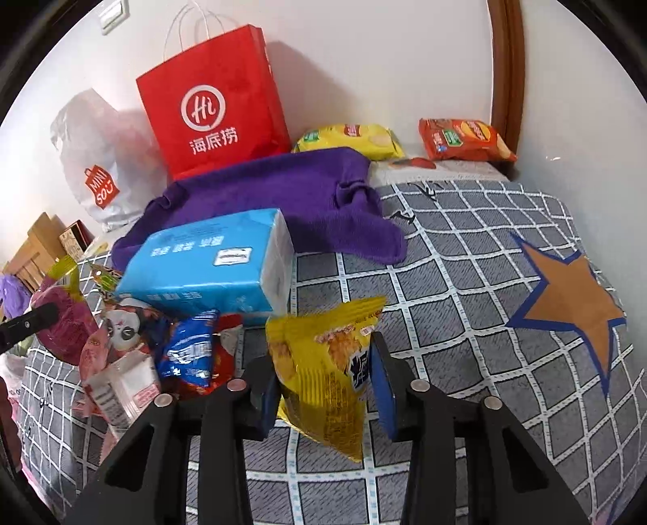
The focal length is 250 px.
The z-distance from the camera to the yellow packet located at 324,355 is 0.092 metres.
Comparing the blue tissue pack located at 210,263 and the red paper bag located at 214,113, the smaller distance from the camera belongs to the blue tissue pack.
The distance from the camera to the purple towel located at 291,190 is 0.327 metres.
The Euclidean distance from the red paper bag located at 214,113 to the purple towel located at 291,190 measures 0.195 metres.
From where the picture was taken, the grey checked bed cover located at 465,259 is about 0.204 metres away.
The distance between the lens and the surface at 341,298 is 0.197 metres.
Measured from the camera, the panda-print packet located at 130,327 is 0.137 metres away.
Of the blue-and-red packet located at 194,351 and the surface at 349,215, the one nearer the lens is the blue-and-red packet located at 194,351.
